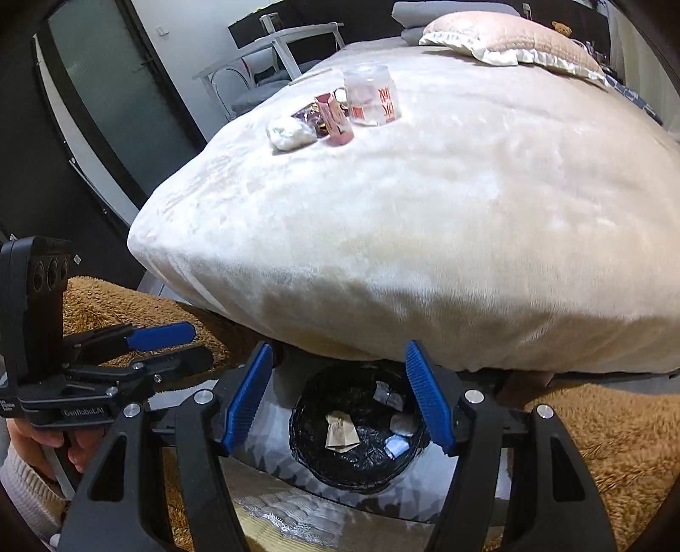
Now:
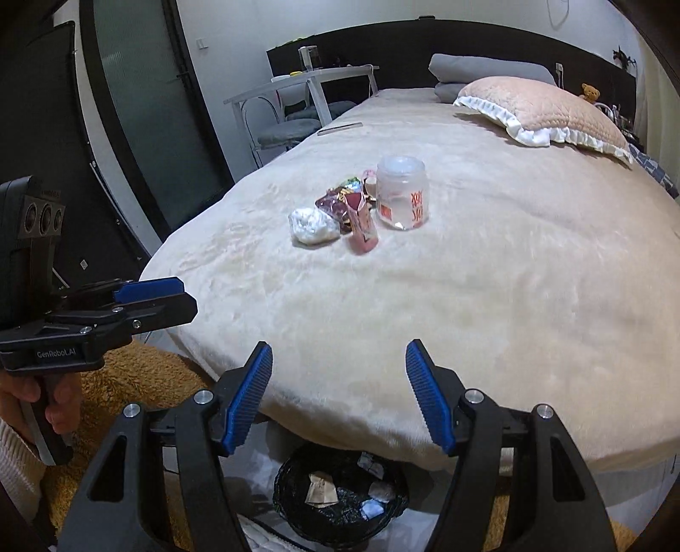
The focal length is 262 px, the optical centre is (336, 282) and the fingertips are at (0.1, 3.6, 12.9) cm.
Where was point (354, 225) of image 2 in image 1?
[328, 122]
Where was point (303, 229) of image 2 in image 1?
[280, 136]
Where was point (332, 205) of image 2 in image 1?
[306, 115]
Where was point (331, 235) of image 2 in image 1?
[308, 137]
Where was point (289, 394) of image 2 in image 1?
[280, 276]
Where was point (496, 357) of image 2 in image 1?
[489, 202]
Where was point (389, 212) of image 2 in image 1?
[361, 111]
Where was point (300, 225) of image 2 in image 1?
[277, 133]
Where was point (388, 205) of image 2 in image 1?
[359, 106]
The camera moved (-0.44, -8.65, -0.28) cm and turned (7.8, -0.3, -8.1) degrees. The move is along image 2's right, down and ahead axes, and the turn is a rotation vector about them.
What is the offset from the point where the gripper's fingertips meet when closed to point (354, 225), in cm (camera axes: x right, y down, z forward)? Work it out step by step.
Match in image 1: (328, 122)
Lens distortion: too large to triangulate
Depth by eye ≈ 28.5 cm
Right of the camera ≈ 2.0 cm
Down from the camera ≈ -6.4 cm
From the fingertips = (right, down, depth) − fingertips = (2.0, -6.4, 28.5) − (0.1, 3.6, 12.9) = (1.9, -10.0, 15.6) cm
Between the fingers? no
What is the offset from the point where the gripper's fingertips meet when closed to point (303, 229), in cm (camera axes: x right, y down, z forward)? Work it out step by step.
Match in image 1: (280, 136)
Lens distortion: too large to triangulate
Depth by eye ≈ 31.1 cm
Right of the camera = (x − centre x) × depth / focal length = (303 − 336) × 31.1 / 262 = -3.9 cm
Down from the camera = (y − centre y) × depth / focal length = (229 − 282) × 31.1 / 262 = -6.3 cm
From the fingertips = (right, down, depth) − fingertips = (-3.9, -6.3, 31.1) − (0.1, 3.6, 12.9) = (-4.0, -9.9, 18.2) cm
Between the fingers? no
